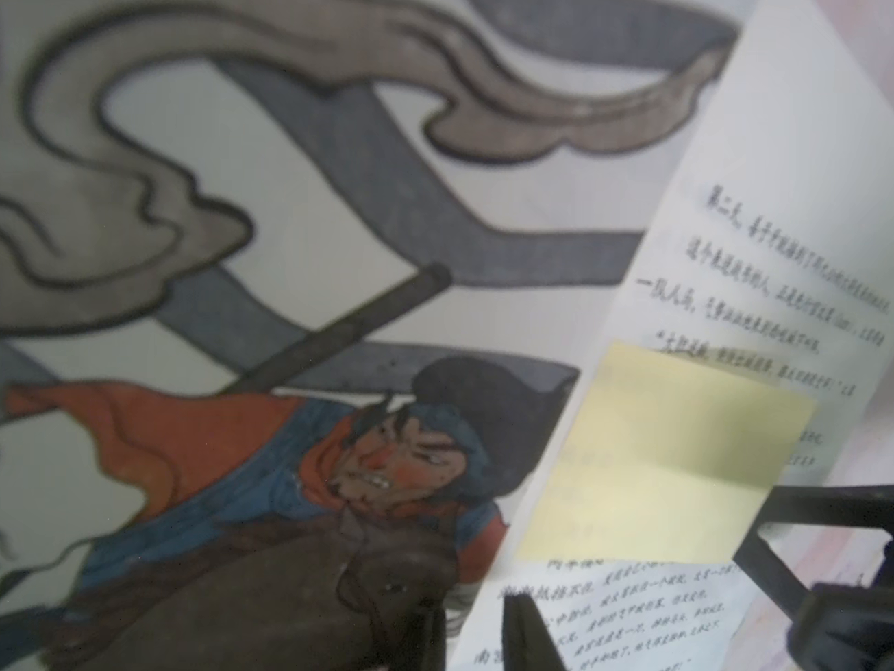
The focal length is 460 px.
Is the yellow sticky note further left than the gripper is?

No

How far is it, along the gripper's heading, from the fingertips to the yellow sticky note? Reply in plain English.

Still 36 mm.

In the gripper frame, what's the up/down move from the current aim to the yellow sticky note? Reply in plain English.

A correction of 16 mm up.

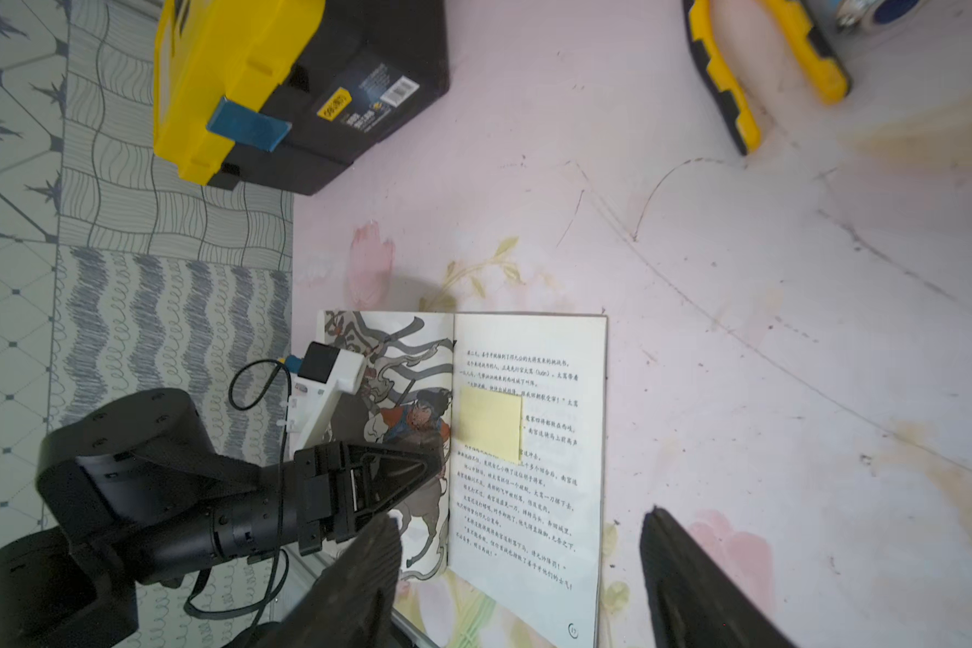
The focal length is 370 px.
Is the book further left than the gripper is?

Yes

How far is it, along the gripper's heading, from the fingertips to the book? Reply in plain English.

Still 147 mm.

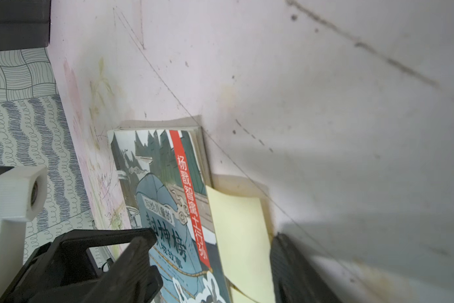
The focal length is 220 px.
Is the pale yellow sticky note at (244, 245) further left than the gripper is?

No

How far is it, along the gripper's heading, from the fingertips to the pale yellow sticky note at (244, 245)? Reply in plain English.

Still 14 mm.

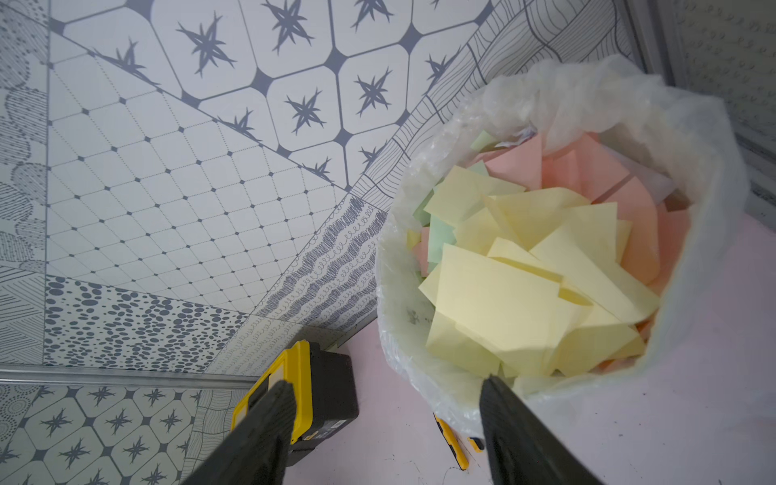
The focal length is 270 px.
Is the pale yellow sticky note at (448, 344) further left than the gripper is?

No

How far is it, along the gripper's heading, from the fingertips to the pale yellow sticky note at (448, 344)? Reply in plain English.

Still 83 mm.

